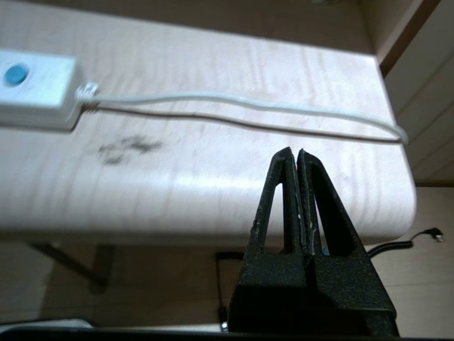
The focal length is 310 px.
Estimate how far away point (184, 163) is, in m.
0.248
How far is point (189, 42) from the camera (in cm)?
31.6
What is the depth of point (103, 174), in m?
0.230
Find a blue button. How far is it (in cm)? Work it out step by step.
Location: (16, 74)
Edge pixels: (8, 83), (24, 66)
Apparent size = sqrt((24 - 8)^2 + (83 - 66)^2) = 23 px
True size: about 1.7 cm
Depth = focal length * true size / apparent size = 310 * 1.7 / 23 = 22.9 cm
